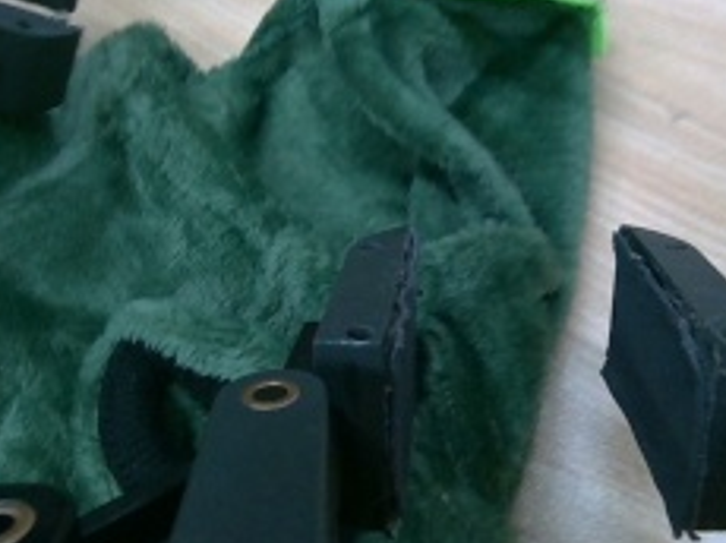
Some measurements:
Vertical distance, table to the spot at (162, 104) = 0.02 m.
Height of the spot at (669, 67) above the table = 0.00 m.
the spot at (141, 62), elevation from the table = 0.02 m.
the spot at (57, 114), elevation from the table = 0.02 m.
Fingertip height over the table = 0.03 m.
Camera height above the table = 0.13 m.
